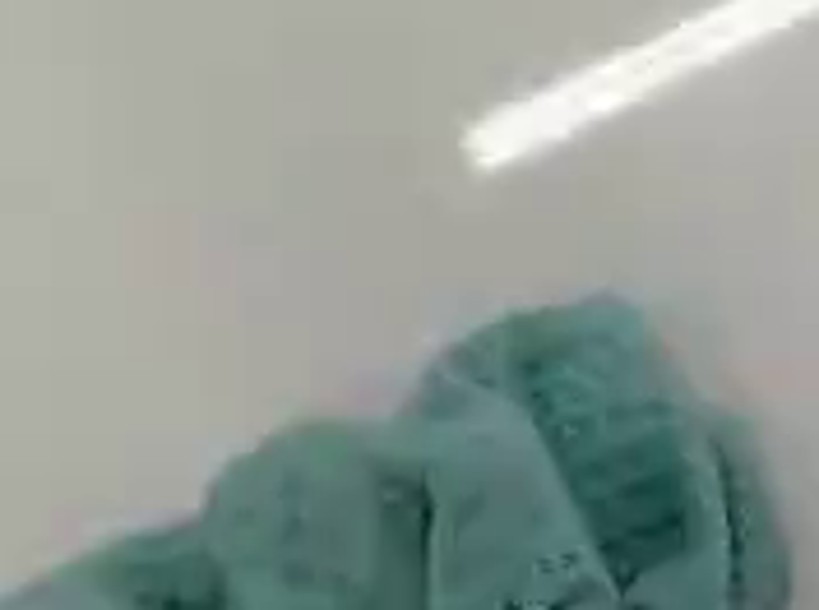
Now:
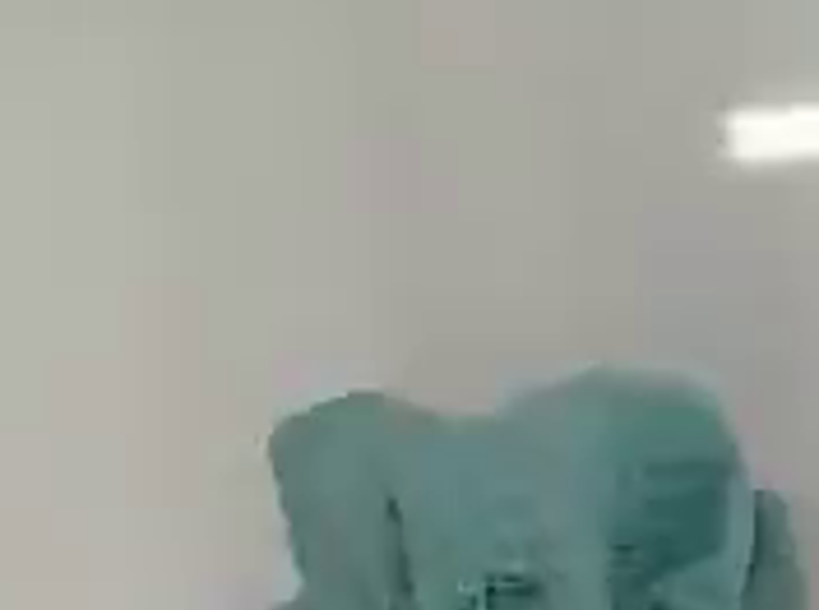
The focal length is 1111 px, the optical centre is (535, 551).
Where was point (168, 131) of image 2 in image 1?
out of view
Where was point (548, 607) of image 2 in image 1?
moved
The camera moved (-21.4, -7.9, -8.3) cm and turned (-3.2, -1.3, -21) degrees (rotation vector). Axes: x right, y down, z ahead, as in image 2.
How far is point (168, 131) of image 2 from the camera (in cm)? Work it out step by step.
Match in image 1: out of view, so can't triangulate
Estimated depth ~ 29.6 cm
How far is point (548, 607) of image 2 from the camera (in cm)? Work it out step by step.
Match in image 1: it moved, so can't triangulate
Estimated depth ~ 14.5 cm
